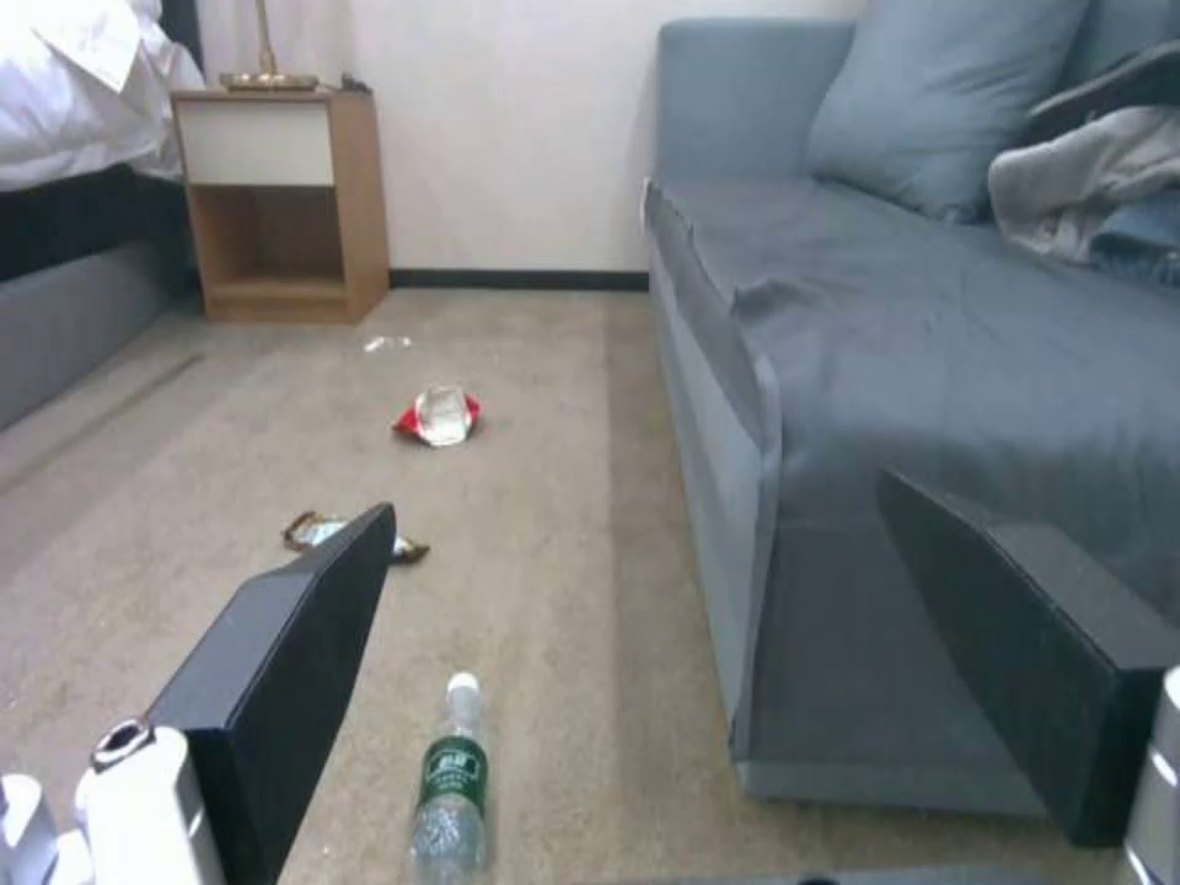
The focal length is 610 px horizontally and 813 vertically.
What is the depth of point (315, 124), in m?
1.466
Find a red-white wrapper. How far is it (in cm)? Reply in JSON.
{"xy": [438, 416], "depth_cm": 109.8}
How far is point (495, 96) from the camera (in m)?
1.764
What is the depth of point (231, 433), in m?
1.118
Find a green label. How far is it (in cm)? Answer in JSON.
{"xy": [450, 788], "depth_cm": 48.0}
